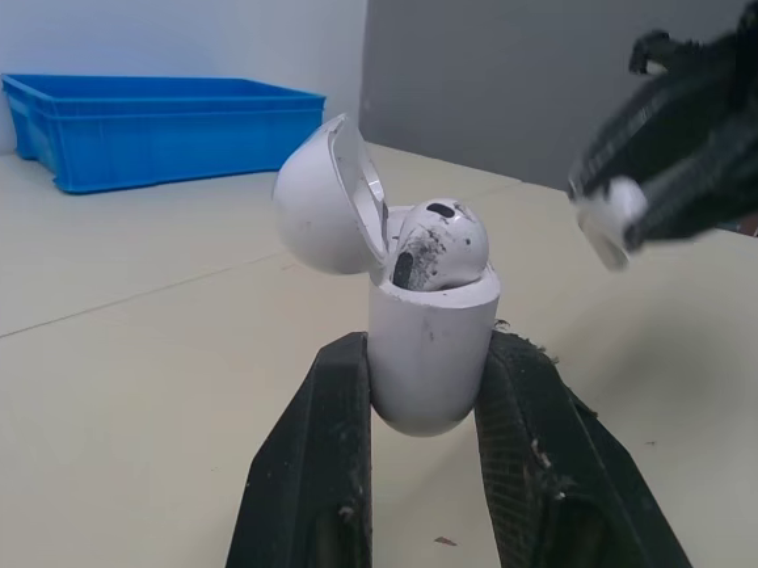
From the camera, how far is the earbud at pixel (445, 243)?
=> Roughly 2.9 inches.
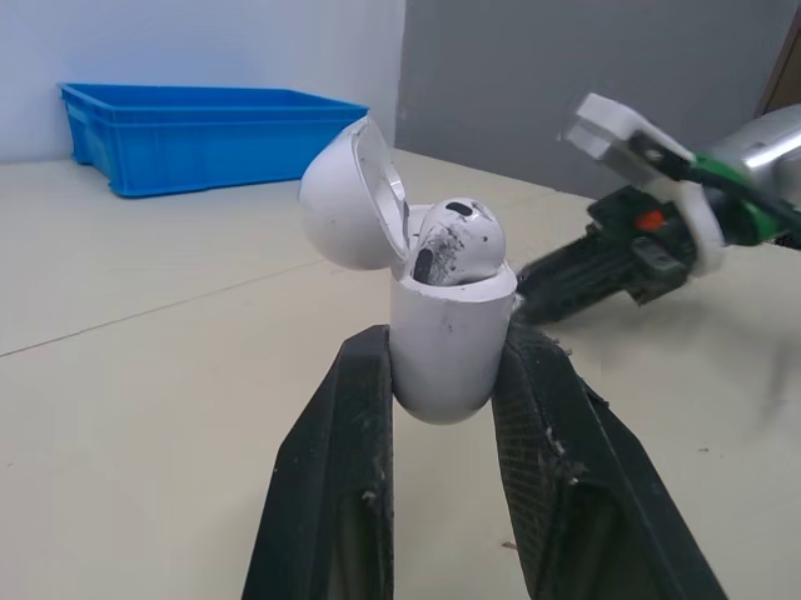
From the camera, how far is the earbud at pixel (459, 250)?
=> Roughly 3.0 inches.
